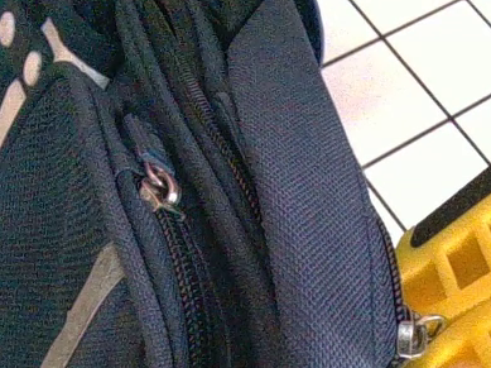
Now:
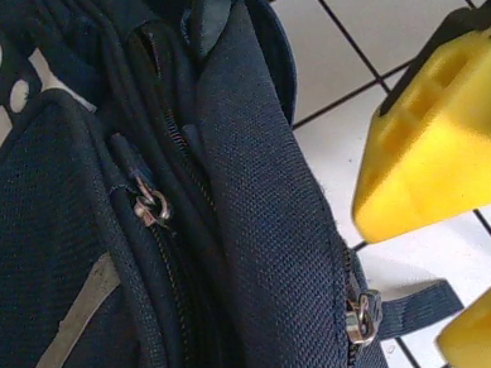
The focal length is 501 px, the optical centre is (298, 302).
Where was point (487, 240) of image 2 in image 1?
hidden
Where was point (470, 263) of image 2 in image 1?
hidden
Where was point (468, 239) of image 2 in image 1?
hidden
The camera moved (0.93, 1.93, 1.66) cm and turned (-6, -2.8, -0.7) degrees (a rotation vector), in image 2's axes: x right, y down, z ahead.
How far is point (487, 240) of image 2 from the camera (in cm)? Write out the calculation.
Match in image 1: hidden, so can't triangulate
Estimated depth ≈ 35.1 cm
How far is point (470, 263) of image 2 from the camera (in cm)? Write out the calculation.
Match in image 1: hidden, so can't triangulate
Estimated depth ≈ 34.7 cm
